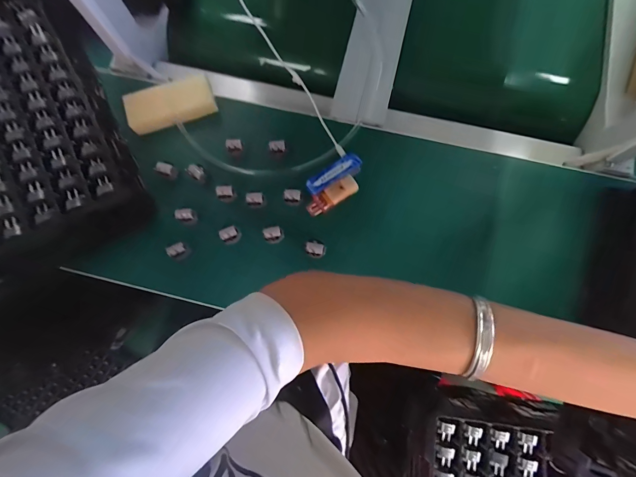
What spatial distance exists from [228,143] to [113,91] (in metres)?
0.215

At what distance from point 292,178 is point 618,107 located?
468 mm

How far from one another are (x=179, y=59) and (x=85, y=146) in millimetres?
260

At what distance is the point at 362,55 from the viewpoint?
47.4 centimetres

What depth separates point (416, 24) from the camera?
0.492 metres

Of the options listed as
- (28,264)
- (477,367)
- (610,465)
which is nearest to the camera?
(477,367)

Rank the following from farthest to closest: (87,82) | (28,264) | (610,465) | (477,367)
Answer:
(87,82)
(28,264)
(610,465)
(477,367)

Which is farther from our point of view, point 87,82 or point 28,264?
point 87,82

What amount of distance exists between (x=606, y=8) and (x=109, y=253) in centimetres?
84.2

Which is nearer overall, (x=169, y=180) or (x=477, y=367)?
(x=477, y=367)

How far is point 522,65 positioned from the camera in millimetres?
515

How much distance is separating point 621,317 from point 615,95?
1.087ft

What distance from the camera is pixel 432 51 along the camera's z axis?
19.85 inches

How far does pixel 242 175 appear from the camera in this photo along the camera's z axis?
1.406 ft

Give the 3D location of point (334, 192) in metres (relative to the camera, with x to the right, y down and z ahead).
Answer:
(0.022, -0.060, 0.416)

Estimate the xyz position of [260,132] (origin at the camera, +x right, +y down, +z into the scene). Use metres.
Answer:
(-0.087, -0.160, 0.479)

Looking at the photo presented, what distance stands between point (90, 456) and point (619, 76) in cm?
70.3

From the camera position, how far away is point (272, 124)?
0.482 m

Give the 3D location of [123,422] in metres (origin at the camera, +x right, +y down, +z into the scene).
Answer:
(-0.086, 0.081, 0.140)

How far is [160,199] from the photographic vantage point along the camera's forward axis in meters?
0.446

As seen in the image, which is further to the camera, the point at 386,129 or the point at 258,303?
the point at 386,129

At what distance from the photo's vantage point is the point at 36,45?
1.338 feet

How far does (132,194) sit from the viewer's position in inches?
15.88
